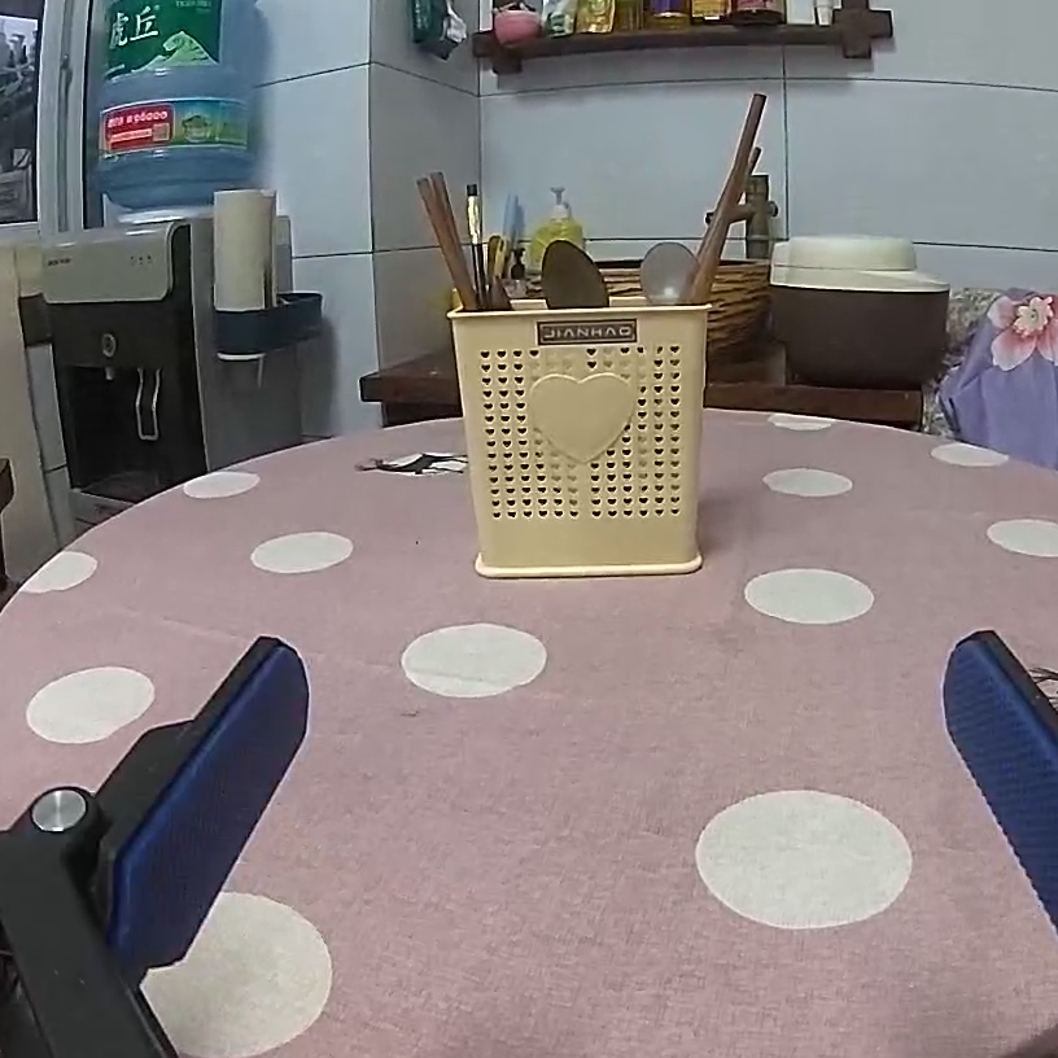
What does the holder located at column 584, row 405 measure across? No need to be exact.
13 centimetres
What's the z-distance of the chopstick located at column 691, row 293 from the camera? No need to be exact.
46 centimetres
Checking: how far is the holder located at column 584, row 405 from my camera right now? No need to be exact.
43 centimetres
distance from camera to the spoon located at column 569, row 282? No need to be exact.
45 centimetres
